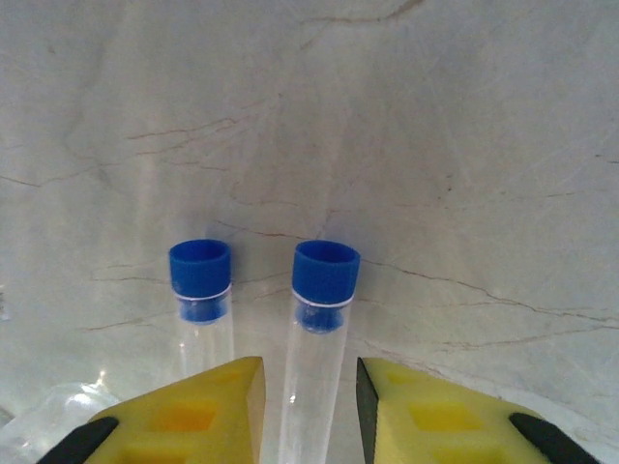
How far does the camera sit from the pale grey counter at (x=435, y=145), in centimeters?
It's 8.3 cm away.
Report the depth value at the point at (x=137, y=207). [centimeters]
Roughly 10.6 cm from the viewpoint.
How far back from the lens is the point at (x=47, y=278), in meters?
Close to 0.123 m.
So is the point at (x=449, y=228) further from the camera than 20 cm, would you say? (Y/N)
N
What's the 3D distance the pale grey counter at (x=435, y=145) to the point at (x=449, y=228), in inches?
That's roughly 0.8 in.
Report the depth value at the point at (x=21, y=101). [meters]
Depth: 0.102 m.
